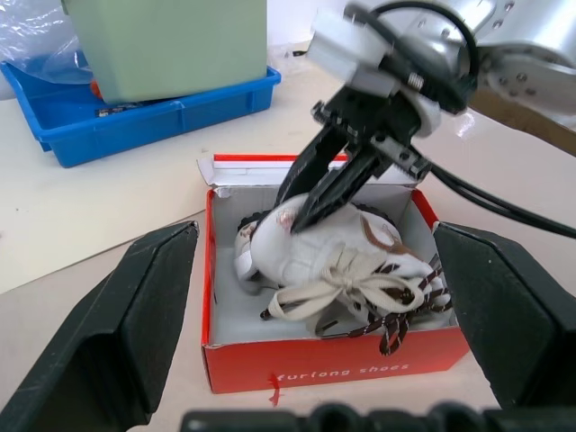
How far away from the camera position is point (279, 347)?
21.9 cm

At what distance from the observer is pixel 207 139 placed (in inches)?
19.87

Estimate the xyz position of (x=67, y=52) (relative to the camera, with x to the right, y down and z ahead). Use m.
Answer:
(-0.313, -0.233, 0.495)

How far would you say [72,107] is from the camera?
20.47 inches

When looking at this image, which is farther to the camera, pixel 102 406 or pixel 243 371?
pixel 243 371

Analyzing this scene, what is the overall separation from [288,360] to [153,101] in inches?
14.93

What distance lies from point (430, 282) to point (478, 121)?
1.620 feet

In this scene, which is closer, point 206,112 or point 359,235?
point 359,235

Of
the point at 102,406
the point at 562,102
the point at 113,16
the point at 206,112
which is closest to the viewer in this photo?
the point at 102,406

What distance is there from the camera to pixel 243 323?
296mm

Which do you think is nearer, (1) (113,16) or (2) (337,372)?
(2) (337,372)

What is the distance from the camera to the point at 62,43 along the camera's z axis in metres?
0.500

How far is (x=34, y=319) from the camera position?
0.965ft

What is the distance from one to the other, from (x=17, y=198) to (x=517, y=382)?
0.482 meters

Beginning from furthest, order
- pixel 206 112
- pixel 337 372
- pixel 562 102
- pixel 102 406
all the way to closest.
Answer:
pixel 206 112 > pixel 337 372 > pixel 562 102 > pixel 102 406

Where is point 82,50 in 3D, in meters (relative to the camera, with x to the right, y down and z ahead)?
(-0.289, -0.234, 0.491)

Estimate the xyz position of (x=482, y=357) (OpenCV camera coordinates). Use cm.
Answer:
(4.4, 3.2, 7.9)

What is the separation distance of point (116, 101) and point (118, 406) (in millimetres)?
458

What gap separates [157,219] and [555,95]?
36.1cm

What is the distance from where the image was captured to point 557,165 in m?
0.538

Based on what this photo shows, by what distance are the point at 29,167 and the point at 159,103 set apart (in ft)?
0.586

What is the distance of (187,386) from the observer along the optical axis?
0.263 m

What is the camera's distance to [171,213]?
1.288 ft
